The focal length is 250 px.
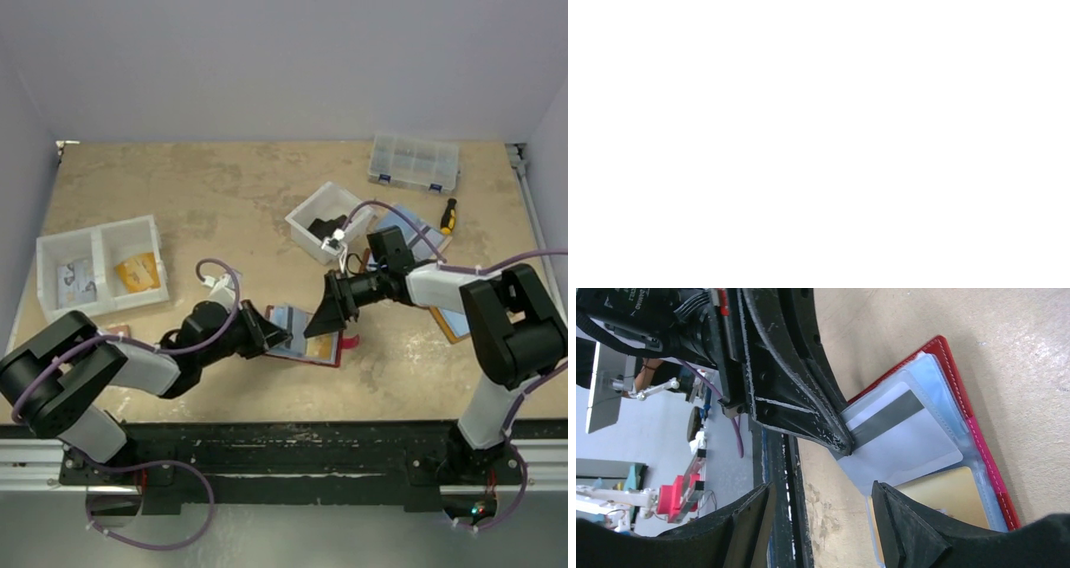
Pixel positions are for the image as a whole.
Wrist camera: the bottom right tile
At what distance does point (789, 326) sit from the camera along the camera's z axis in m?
0.17

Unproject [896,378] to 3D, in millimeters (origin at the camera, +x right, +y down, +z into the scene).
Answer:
(37, -29, 138)

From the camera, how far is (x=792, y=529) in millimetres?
319

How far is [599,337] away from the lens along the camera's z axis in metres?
0.18

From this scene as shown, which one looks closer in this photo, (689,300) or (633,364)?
(689,300)

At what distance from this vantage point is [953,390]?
0.494 ft

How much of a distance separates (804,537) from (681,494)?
0.85m

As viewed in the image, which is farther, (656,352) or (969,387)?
(656,352)

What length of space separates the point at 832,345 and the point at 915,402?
200 millimetres

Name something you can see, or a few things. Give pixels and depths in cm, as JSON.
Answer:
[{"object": "pale grey-white credit card", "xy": [902, 436], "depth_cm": 15.1}, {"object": "yellow card", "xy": [939, 494], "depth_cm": 15.0}]

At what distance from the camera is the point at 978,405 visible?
159mm

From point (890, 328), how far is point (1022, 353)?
0.381ft

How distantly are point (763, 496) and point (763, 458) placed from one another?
0.987 feet

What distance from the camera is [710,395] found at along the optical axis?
891 millimetres

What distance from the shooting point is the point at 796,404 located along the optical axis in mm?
181

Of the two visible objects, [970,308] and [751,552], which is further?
[970,308]

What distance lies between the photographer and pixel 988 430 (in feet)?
0.50

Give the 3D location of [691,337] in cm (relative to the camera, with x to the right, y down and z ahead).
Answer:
(-11.1, -7.6, 20.5)
